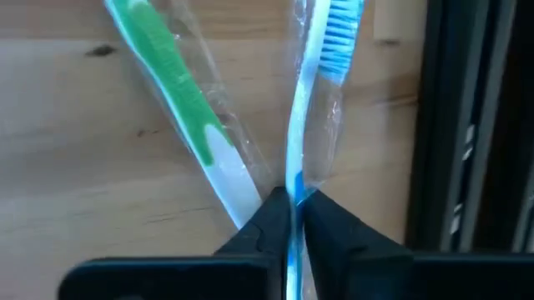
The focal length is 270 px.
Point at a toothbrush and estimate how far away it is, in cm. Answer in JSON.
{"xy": [145, 32], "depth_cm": 7.5}
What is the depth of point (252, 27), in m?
0.082
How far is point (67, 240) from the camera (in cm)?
8.0
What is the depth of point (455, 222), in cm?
12.1
